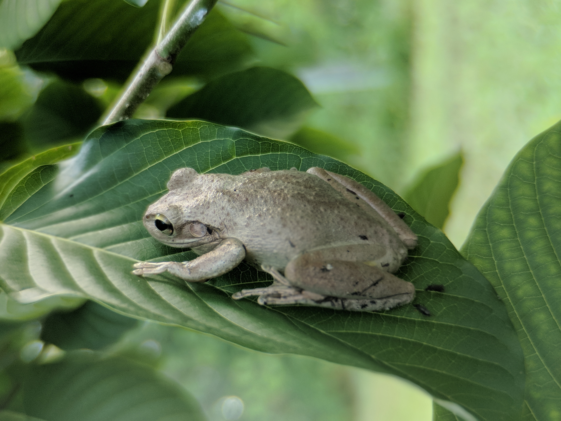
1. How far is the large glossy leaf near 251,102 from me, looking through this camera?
~148 mm
